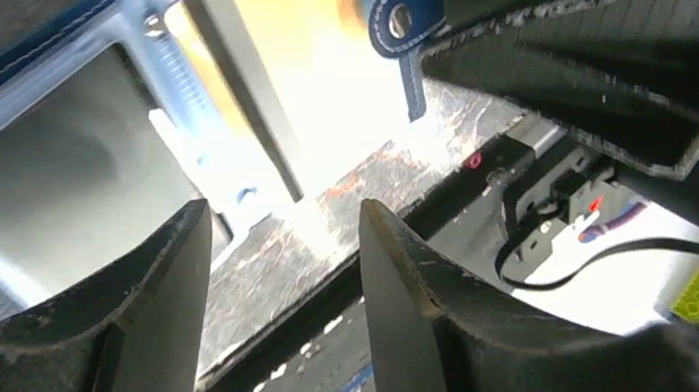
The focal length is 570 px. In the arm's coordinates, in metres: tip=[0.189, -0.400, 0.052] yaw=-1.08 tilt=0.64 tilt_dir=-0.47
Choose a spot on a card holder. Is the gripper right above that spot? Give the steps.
Card holder: pixel (215, 86)
Going straight down, the gripper lands at: (224, 152)
Error right in the picture ≈ -0.002 m
Error up in the picture ≈ 0.022 m
Picture right, in the arm's axes = (cos(yaw), sin(yaw)) = (cos(-1.08), sin(-1.08)) = (0.471, -0.882)
Picture up, in the arm's axes = (-sin(yaw), cos(yaw)) = (0.882, 0.471)
Move = error right · picture right + error up · picture up = -0.002 · (0.471, -0.882) + 0.022 · (0.882, 0.471) = (0.018, 0.012) m
Target = tip + move = (0.189, -0.400) + (0.018, 0.012) = (0.207, -0.388) m
Length of the move = √(0.018² + 0.012²) = 0.022 m
Lined up (within 0.02 m)? 0.022 ≥ 0.02, so no
